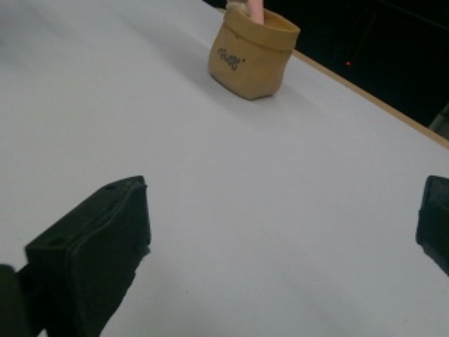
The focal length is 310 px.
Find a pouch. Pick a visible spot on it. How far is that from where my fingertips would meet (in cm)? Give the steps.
Where the fingertips would meet: pixel (281, 186), depth ≈ 11.2 cm
Pouch: pixel (253, 51), depth ≈ 29.7 cm
Ahead = object depth - fingertip depth = 29.7 - 11.2 = 18.5 cm
Right of the fingertips ≈ -1.3 cm
Down from the fingertips ≈ -12.1 cm
Distance = sqrt(ahead^2 + right^2 + down^2) = sqrt(18.5^2 + (-1.3)^2 + (-12.1)^2) = 22.1 cm
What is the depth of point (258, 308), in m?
0.150
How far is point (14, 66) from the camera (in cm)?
24.8
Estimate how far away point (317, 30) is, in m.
1.704
